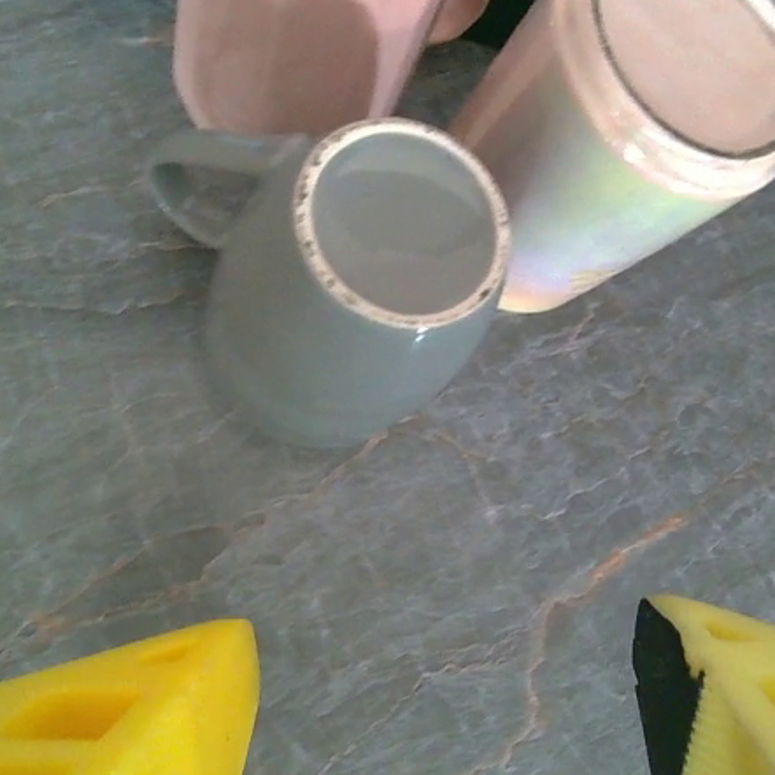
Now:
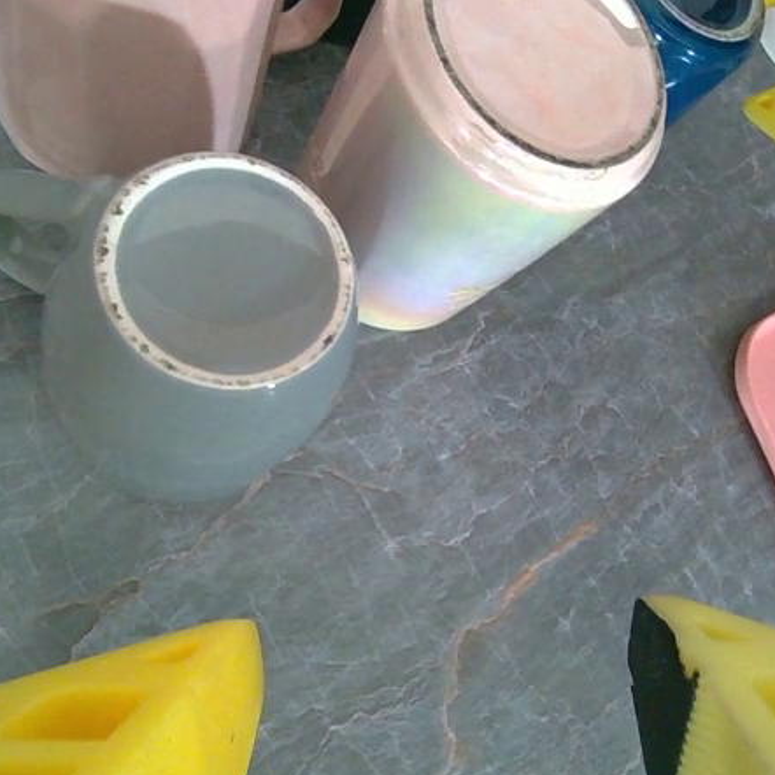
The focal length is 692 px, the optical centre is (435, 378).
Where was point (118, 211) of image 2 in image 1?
[316, 162]
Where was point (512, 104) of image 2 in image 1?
[664, 94]
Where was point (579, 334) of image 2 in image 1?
[683, 332]
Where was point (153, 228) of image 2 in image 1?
[343, 180]
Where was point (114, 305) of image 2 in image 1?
[308, 243]
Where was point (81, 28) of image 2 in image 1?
[281, 7]
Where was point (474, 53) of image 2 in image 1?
[632, 45]
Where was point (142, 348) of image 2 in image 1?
[329, 282]
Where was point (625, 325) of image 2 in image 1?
[728, 329]
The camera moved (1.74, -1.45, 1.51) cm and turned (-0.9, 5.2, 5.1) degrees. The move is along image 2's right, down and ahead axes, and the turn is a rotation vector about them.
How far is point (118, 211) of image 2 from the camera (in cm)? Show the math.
Match in image 1: (316, 162)
Lens distortion: small
Without the rotation = (316, 162) rotated by (0.9, -5.2, -5.1) degrees = (230, 160)
Shift in x = 230 - 118 = 112 px
Pixels from centre = 230 - 435 = -205 px
Depth = (focal length × move right - pixels from centre × move ahead) / shift = (692 × 1.74 - (-205) × 1.51) / 112 = (1204.08 - (-309.55)) / 112 = 1513.63 / 112 = 13.5 cm
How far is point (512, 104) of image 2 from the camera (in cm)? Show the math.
Match in image 1: (664, 94)
Lens distortion: small
Without the rotation = (664, 94) rotated by (0.9, -5.2, -5.1) degrees = (572, 72)
Shift in x = 572 - 512 = 60 px
Pixels from centre = 572 - 435 = 137 px
Depth = (focal length × move right - pixels from centre × move ahead) / shift = (692 × 1.74 - 137 × 1.51) / 60 = (1204.08 - 206.87) / 60 = 997.21 / 60 = 16.6 cm
